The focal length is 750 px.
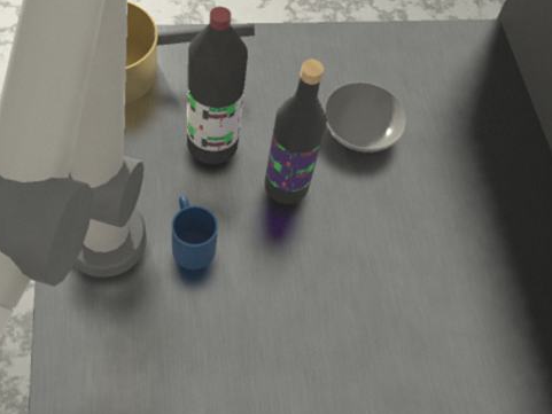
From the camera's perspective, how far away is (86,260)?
1119mm

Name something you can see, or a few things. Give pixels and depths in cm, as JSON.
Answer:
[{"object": "bottle", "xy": [296, 139], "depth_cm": 108.6}, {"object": "mug", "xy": [193, 232], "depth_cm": 119.6}, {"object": "bowl", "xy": [365, 116], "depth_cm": 134.9}]

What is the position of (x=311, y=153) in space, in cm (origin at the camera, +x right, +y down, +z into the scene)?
(5.4, -8.1, 112.6)

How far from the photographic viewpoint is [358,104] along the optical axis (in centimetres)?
135.3

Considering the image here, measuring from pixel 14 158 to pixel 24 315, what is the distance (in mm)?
1344

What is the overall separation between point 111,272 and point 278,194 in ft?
0.95

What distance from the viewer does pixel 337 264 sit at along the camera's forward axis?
1.20m

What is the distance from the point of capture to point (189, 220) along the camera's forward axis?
3.832 ft

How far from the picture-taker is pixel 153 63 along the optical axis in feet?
4.24

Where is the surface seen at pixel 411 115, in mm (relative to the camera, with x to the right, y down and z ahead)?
(248, -168, 1367)

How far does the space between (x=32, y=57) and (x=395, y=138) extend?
0.77 m

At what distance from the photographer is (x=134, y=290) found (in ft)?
3.75

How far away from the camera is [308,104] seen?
1050 millimetres

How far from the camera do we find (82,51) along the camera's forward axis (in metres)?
0.67

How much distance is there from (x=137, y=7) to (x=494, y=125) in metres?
0.68
